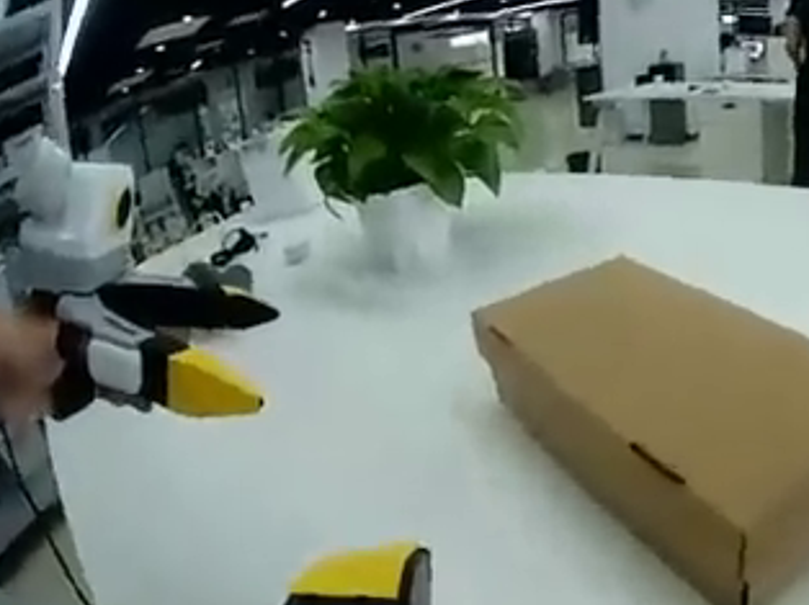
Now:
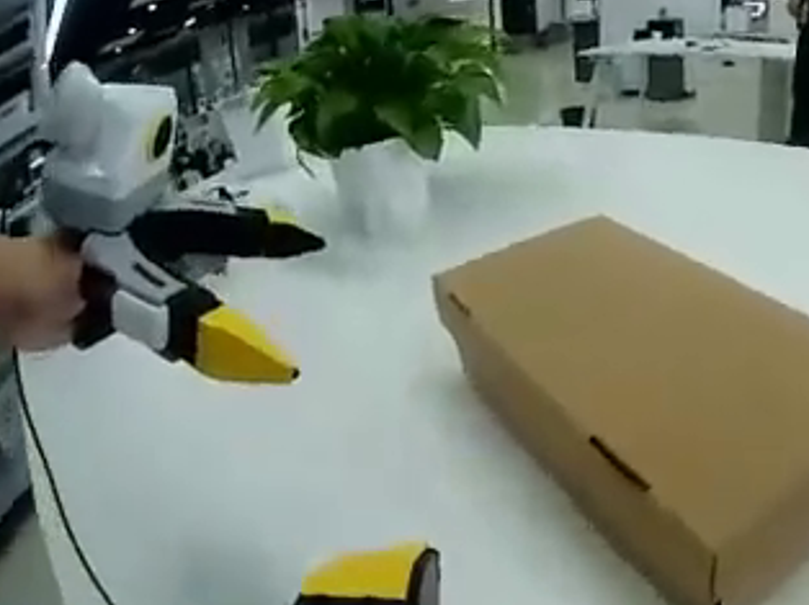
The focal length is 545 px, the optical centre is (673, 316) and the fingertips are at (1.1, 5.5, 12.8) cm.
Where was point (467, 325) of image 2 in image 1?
[509, 355]
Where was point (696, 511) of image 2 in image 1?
[726, 498]
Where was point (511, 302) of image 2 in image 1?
[550, 333]
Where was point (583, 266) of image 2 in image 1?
[610, 301]
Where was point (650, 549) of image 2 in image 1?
[683, 546]
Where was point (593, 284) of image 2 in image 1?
[622, 316]
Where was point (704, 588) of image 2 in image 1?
[733, 574]
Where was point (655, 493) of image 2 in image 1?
[690, 485]
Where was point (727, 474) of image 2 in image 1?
[750, 469]
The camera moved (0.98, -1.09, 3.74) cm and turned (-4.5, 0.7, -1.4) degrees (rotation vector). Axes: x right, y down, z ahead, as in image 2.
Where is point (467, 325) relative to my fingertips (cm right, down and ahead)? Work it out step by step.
Match in image 1: (509, 355)
Lens distortion: too large to triangulate
Depth: about 33.1 cm
Right of the camera: about -13.2 cm
Down from the camera: about 0.6 cm
From the fingertips = (right, down, depth) - fingertips = (-13.2, 0.6, 33.1) - (1.1, 5.5, 12.8) = (-14.3, -4.9, 20.3) cm
Between the fingers? no
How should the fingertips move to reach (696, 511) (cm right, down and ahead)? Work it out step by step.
Match in image 1: (726, 498)
Lens distortion: small
Without the rotation = (726, 498) rotated by (4.5, -0.7, 1.4) degrees = (714, 453)
Shift in y = 453 - 511 = -58 px
Pixels from centre = 453 - 316 = 137 px
Depth = (focal length * move down - pixels from centre * move ahead) / shift = (545 * (-1.09) - 137 * 3.74) / (-58) = (-594.05 - 512.38) / (-58) = -1106.43 / (-58) = 19.1 cm
Right of the camera: about 0.9 cm
Down from the camera: about 7.2 cm
From the fingertips = (right, down, depth) - fingertips = (0.9, 7.2, 19.1) - (1.1, 5.5, 12.8) = (-0.2, 1.7, 6.3) cm
Between the fingers? no
